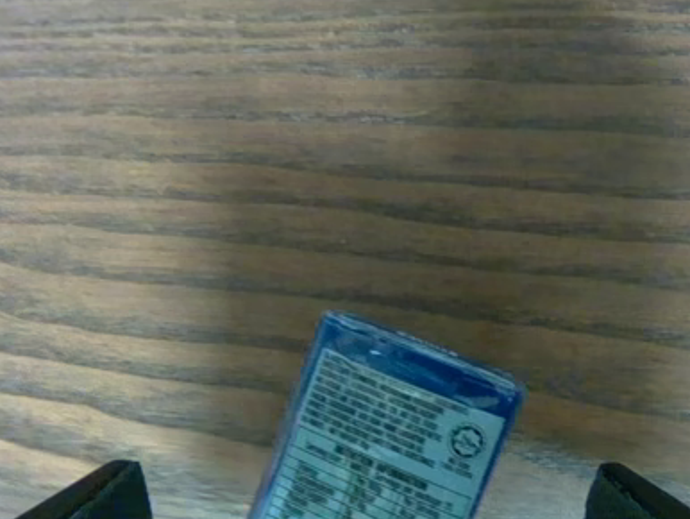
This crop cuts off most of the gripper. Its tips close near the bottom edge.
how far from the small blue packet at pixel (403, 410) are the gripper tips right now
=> around 1.6 cm
